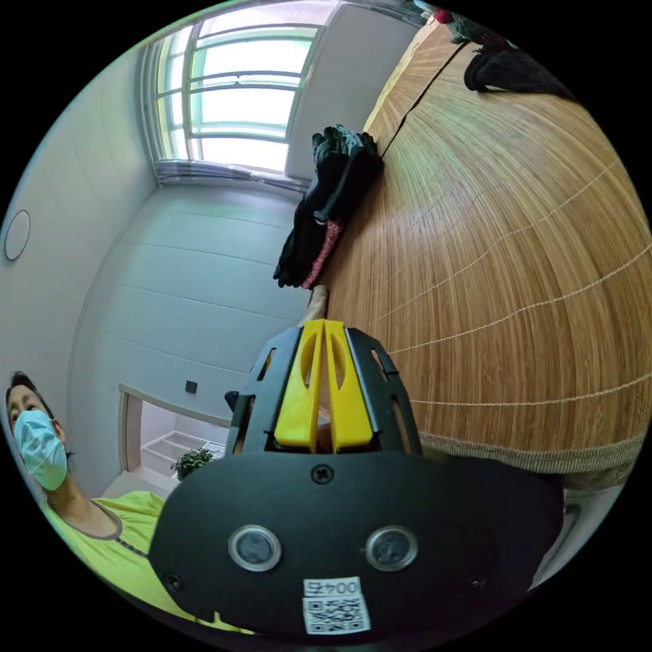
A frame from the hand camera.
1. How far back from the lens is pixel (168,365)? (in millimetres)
1168 mm
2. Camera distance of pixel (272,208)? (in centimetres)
179.7 cm
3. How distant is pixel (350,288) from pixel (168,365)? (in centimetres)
151.7 cm
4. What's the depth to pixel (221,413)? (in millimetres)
1220 mm
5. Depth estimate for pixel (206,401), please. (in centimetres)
120.3 cm
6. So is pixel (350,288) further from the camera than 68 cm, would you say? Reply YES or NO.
NO
